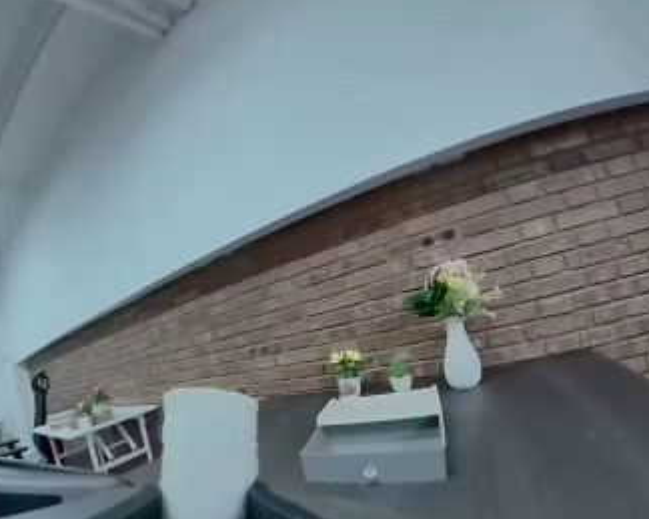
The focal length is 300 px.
Query: At what distance from the camera does the upright white cylinder located at 211,457 appear? In metres, please.
Result: 0.08
Query: depth from camera for point 351,249
In metres, please.
Result: 1.16
Query: Compute the depth of point 437,515 in camera coordinates. In metres, please.
Result: 0.32
Query: How far does the camera sit from point 79,85? In metres, please.
Result: 1.58
Query: How far does point 39,111 lie from the point of view of this shot? In metres, please.
Result: 1.52
Query: Tell me the distance from the viewpoint to point 103,81. In metres, please.
Result: 1.58
Query: The upright white cylinder located at 211,457 is how far from point 437,515? In metres, please.
Result: 0.41
Query: How far does point 79,85 sit from point 75,117? In metres, please.
Result: 0.24
